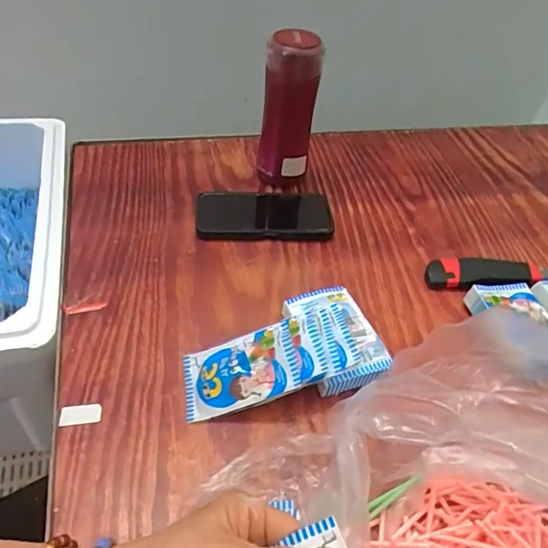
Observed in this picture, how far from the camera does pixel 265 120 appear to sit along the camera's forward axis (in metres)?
0.63

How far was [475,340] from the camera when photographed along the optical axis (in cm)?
37.4

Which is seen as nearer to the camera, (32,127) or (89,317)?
(89,317)

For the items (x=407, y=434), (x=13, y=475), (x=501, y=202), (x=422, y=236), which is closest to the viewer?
(x=407, y=434)

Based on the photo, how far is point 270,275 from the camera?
1.777 ft

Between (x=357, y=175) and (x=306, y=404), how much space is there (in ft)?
1.27

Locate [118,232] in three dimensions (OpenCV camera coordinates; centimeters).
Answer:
(-18.3, -4.9, 57.4)

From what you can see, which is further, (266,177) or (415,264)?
(266,177)

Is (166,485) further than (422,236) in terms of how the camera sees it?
No

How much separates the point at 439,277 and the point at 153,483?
0.37 meters

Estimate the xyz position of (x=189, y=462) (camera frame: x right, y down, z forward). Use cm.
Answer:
(-6.8, 15.1, 38.9)

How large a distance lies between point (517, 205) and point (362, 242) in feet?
0.83

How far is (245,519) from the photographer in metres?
0.28

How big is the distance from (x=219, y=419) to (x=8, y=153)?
0.55 meters

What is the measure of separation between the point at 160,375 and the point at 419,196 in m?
0.44

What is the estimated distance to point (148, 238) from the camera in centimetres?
56.3

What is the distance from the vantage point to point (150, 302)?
501 millimetres

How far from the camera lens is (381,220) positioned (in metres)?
0.64

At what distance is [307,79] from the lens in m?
0.56

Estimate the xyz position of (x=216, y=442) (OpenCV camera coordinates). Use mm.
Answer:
(-48, 140, 403)

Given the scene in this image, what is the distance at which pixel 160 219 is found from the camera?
592 millimetres

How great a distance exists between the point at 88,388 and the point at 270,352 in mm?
163

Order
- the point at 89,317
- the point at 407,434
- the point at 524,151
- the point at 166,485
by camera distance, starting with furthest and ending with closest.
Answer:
the point at 524,151 → the point at 89,317 → the point at 166,485 → the point at 407,434
